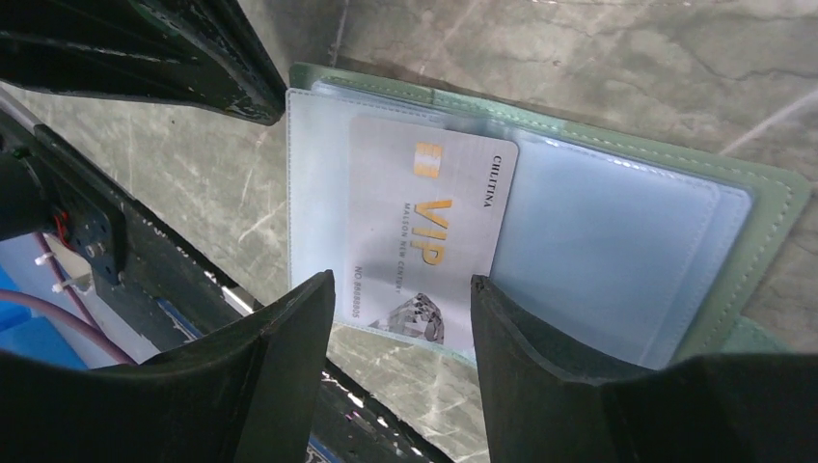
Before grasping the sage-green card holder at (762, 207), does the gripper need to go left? no
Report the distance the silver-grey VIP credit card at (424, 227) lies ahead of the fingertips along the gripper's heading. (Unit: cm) I'd say 1.6 centimeters.
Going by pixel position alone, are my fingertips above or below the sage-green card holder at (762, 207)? In the picture, the fingertips are below the sage-green card holder at (762, 207).
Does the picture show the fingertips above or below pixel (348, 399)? The fingertips appear above pixel (348, 399) in the picture.
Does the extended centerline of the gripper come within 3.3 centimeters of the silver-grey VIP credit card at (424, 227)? yes
